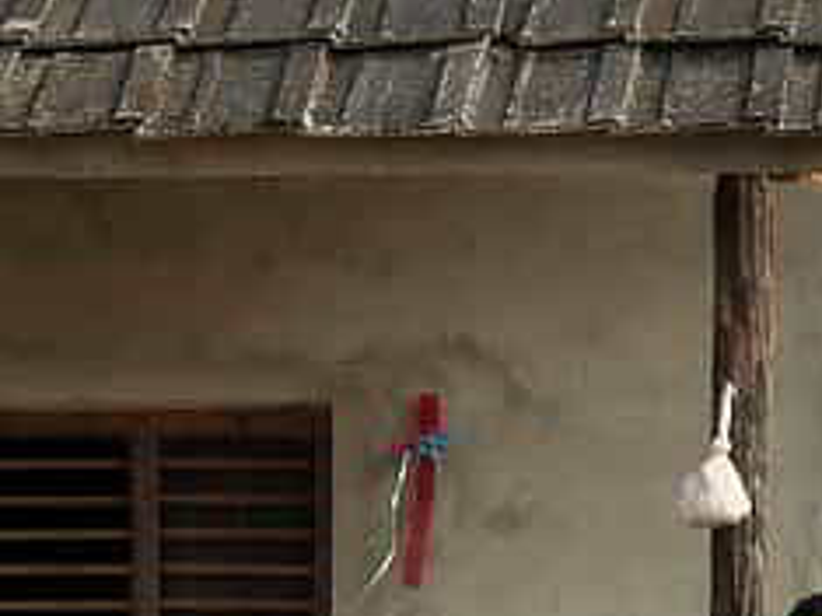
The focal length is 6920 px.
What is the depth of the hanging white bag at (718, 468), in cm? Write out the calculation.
Edges: (723, 383), (741, 523)
Actual size ≈ 33.4 cm
Size in the image = √((741 − 723)² + (523 − 383)²) = 141 px
Distance from the camera = focal length × actual size ÷ size in the image = 6920 × 33.4 ÷ 141 = 1639.2 cm
